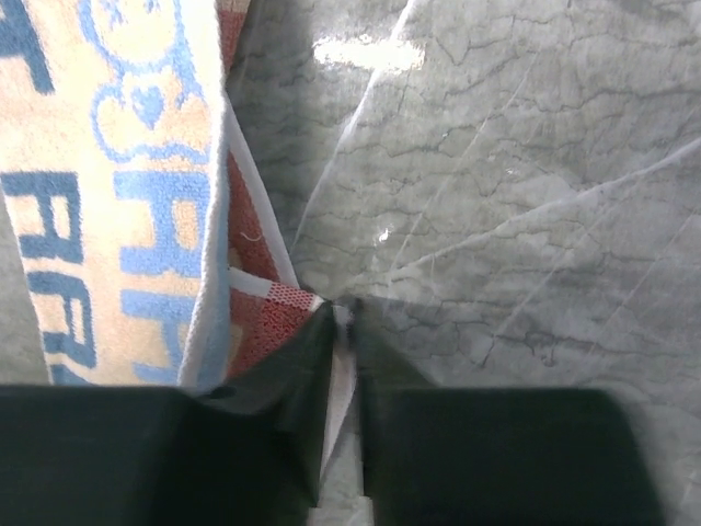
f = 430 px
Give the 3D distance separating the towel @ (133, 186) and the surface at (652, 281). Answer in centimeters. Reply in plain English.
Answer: Going straight from the towel @ (133, 186) to the surface at (652, 281) covers 15.9cm.
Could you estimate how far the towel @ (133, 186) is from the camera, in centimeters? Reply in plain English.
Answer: The towel @ (133, 186) is at a depth of 13.7cm.
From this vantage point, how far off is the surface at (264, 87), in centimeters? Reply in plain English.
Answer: Measured from the camera, the surface at (264, 87) is 13.8cm away.
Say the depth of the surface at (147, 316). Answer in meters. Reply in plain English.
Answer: From the viewpoint of this photo, the surface at (147, 316) is 0.147m away.
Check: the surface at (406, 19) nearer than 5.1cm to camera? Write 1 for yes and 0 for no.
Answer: 0
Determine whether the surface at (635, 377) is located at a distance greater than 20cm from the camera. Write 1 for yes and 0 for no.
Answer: 0
